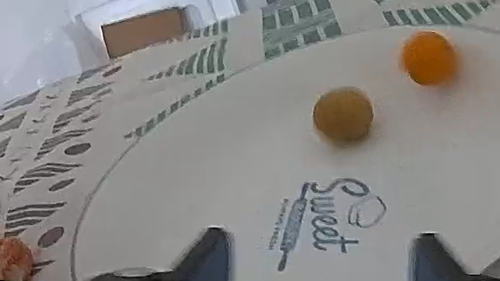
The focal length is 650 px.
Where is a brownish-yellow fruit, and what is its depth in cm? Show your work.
Position in the image: (345, 109)
Endpoints: (312, 115), (372, 115)
Size in the image = 372 - 312 = 60 px
Physical size ~ 2.8 cm
Distance = focal length * physical size / size in the image = 650 * 2.8 / 60 = 30.3 cm
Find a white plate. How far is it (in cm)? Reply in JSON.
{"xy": [465, 160], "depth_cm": 25.6}
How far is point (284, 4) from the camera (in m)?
0.532
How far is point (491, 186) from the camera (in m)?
0.234
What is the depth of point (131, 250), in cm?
25.5
